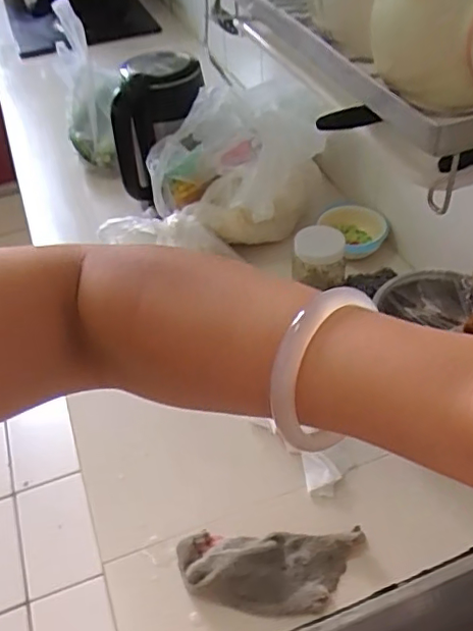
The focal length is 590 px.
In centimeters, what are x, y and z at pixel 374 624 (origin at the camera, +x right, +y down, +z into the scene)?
(13.4, 29.9, 55.2)

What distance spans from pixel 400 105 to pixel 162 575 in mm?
491

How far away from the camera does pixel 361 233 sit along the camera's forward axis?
38.58 inches

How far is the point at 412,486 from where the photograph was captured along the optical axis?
65.5 centimetres

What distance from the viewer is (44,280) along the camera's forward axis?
0.856 feet

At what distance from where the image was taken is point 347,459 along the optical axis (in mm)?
674

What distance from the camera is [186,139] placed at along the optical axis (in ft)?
3.028

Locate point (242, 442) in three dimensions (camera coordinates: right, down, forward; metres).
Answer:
(0.007, 0.154, 0.704)

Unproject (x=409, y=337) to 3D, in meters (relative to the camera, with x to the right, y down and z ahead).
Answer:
(0.063, 0.008, 0.214)

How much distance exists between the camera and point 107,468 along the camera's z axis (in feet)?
2.251

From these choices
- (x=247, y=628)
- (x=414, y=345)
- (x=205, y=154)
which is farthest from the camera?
(x=205, y=154)

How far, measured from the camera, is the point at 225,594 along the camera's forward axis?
56.2 centimetres

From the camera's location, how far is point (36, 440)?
1.518 m

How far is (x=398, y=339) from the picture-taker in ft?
0.700

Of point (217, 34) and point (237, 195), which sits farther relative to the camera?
point (217, 34)

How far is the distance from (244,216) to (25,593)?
101.6 centimetres

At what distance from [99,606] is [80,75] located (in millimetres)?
1166

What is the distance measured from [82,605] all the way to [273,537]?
905 mm

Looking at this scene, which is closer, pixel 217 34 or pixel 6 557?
pixel 217 34

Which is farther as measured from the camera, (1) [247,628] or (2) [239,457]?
(2) [239,457]

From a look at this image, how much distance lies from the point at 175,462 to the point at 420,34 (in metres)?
0.516

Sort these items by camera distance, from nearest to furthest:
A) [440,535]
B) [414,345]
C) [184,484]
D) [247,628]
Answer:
[414,345] → [247,628] → [440,535] → [184,484]

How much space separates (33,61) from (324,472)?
1713mm
